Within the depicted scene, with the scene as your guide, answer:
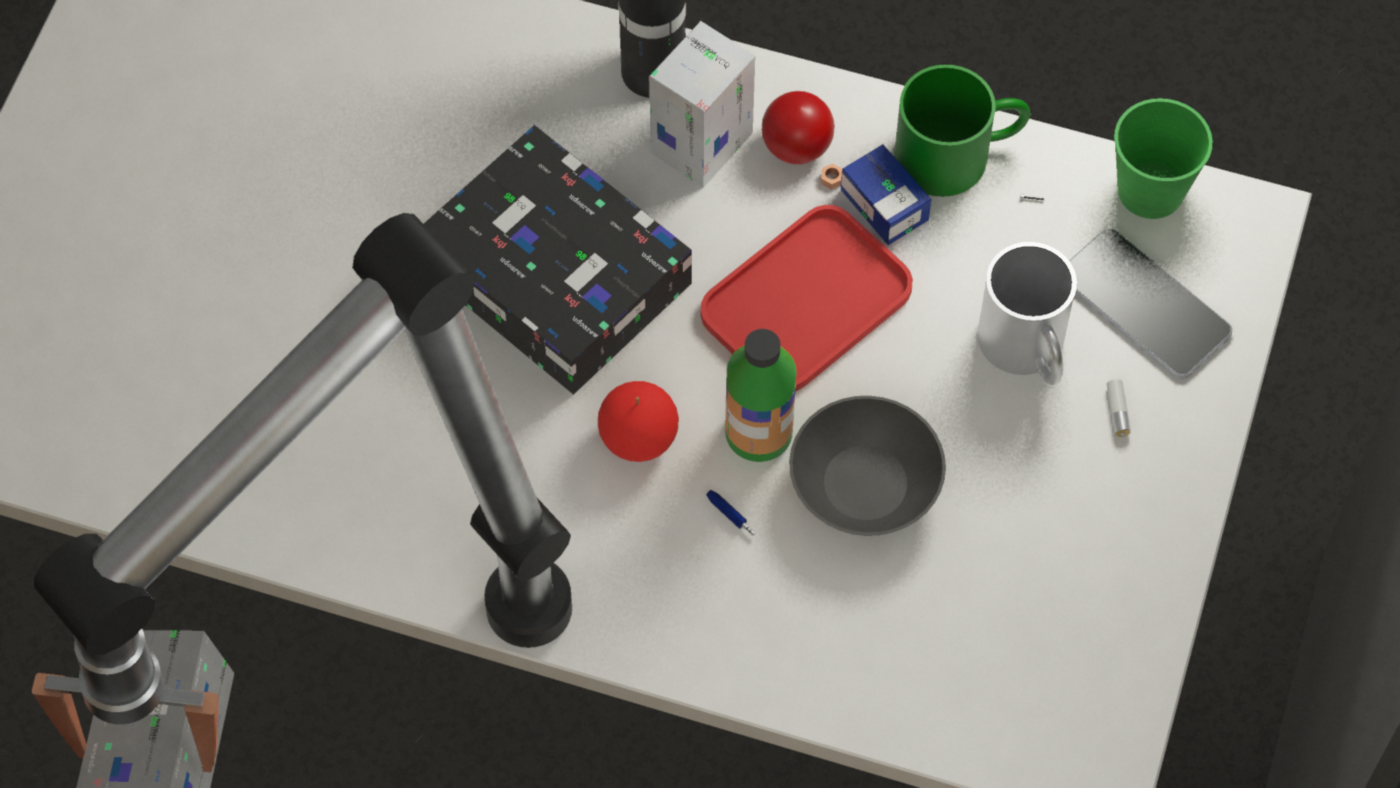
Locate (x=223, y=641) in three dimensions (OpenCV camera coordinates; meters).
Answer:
(-0.517, 0.268, 3.363)

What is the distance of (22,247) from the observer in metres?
2.786

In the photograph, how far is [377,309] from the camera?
2025 millimetres

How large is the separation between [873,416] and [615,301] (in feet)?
0.803

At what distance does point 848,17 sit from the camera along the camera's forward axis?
12.299 ft

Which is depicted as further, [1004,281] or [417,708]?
[417,708]

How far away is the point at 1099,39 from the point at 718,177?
1049mm

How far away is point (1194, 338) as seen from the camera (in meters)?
2.736

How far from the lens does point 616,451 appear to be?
2.654m

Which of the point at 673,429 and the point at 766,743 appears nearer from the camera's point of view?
the point at 673,429

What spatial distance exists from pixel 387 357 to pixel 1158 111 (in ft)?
2.364

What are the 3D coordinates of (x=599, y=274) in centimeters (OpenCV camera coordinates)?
(-8.8, -10.4, 270.3)

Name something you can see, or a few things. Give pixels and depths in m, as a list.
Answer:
- nut [831, 170]: 2.820 m
- bottle [760, 398]: 2.587 m

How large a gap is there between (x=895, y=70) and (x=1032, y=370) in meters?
1.058

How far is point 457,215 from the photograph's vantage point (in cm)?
273.1

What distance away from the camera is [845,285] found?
9.075 feet

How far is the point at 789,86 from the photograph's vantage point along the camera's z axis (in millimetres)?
2869

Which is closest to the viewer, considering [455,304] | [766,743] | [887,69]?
[455,304]
